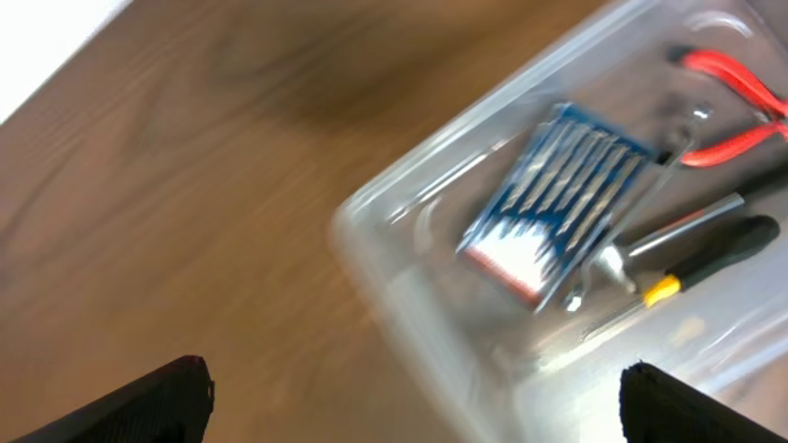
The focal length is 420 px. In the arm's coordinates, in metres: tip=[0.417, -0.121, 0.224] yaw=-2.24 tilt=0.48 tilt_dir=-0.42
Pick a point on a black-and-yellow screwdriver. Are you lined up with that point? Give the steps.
Black-and-yellow screwdriver: at (738, 241)
Spot straight below the gripper: (454, 280)
Offset right in the picture ~ 0.194 m
Offset up in the picture ~ 0.031 m
Picture right, in the arm's axes = (cos(yaw), sin(yaw)) = (cos(-2.24), sin(-2.24)) = (-0.620, -0.784)
Picture up, in the arm's axes = (-sin(yaw), cos(yaw)) = (0.784, -0.620)
Move = offset right * picture right + offset up * picture up = 0.194 * (-0.620, -0.784) + 0.031 * (0.784, -0.620) = (-0.096, -0.171) m
New position = tip + move = (0.417, -0.121) + (-0.096, -0.171) = (0.321, -0.292) m
Distance to move = sqrt((-0.096)**2 + (-0.171)**2) = 0.196 m
Lined up (within 0.02 m)? 0.196 >= 0.02, so no
